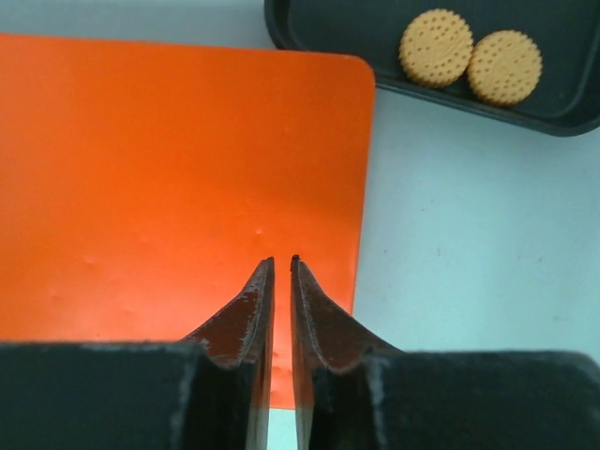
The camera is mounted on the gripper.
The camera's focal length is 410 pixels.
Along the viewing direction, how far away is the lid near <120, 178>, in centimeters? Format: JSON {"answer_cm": 21}
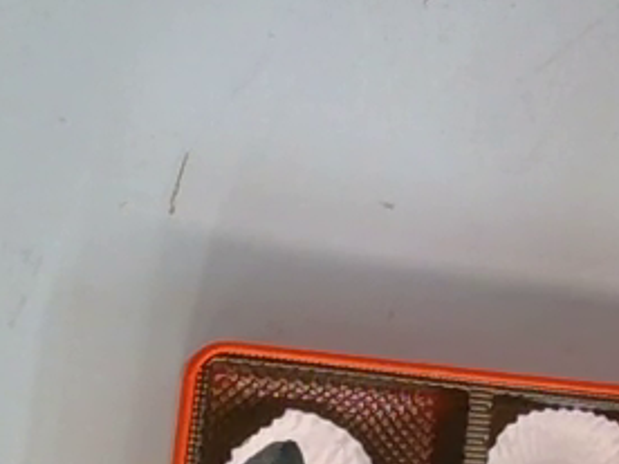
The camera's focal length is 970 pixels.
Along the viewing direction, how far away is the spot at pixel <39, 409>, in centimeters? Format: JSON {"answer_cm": 37}
